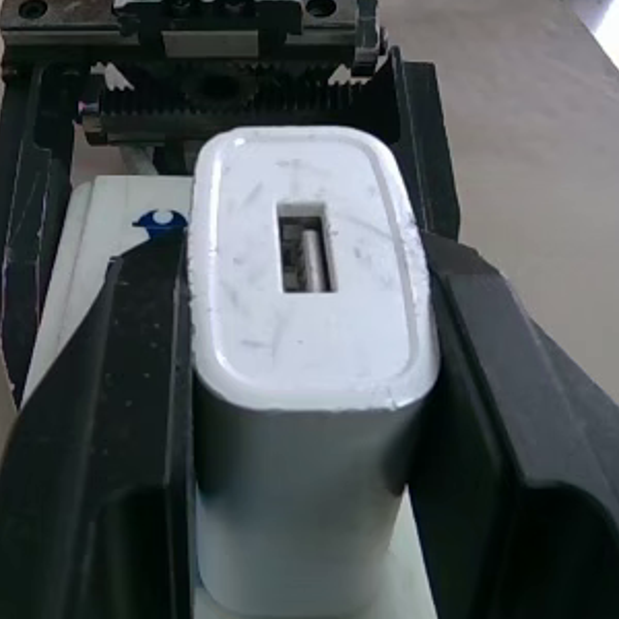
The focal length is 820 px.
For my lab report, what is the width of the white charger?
The width of the white charger is 0.8 in.

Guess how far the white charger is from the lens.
Along the camera's viewing axis, the white charger is 2.9 in out.

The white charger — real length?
Taking its longest dimension, the white charger measures about 2.1 in.

